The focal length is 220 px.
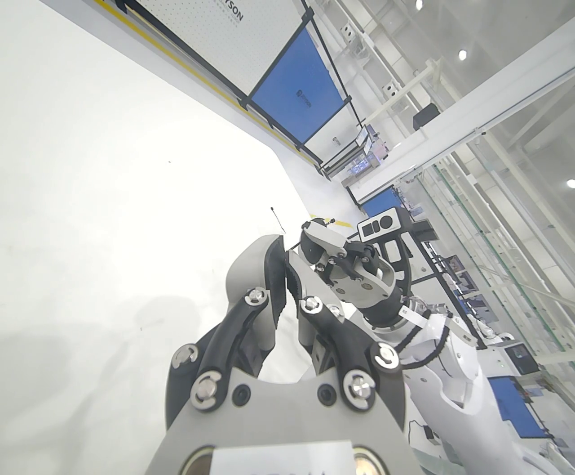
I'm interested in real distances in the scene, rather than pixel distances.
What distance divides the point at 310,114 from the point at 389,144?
2025mm

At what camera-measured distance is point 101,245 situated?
195 mm

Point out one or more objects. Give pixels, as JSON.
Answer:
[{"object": "zip tie", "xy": [277, 219]}]

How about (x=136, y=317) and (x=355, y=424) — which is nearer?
(x=355, y=424)

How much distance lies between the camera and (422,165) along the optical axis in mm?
3142

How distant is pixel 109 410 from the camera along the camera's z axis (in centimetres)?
14.7

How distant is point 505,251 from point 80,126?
208.68 inches

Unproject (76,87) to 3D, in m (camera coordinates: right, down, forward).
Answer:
(-0.262, -0.207, 0.247)

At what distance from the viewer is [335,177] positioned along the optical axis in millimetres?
4247

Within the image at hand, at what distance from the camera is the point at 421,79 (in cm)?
336.0

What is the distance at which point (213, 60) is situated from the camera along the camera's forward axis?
1.78 meters

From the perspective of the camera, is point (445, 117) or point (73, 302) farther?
point (445, 117)

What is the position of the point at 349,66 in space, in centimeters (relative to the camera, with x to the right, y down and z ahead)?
(125.4, -342.8, 374.5)

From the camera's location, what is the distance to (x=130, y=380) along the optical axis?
165 millimetres

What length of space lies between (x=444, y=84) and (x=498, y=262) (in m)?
3.26

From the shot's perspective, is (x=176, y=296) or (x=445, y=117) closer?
(x=176, y=296)

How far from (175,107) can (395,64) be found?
5006 millimetres

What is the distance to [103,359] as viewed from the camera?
0.16m
